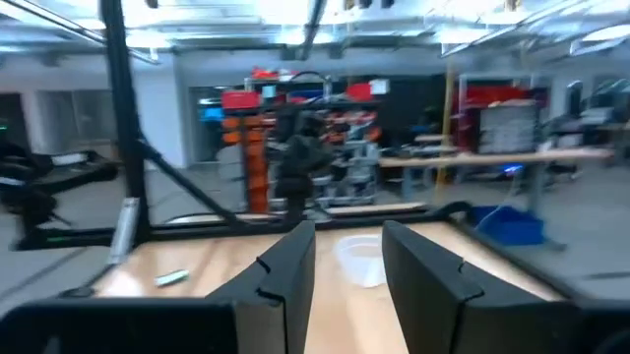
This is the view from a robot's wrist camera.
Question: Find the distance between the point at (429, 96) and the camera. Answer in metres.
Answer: 3.96

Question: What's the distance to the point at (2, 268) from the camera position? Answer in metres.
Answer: 2.59

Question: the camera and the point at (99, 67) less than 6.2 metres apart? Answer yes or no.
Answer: yes

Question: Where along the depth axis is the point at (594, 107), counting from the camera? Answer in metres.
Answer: 5.00

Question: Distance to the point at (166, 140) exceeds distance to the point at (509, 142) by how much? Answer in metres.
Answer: 2.59

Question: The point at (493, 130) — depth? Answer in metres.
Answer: 2.61

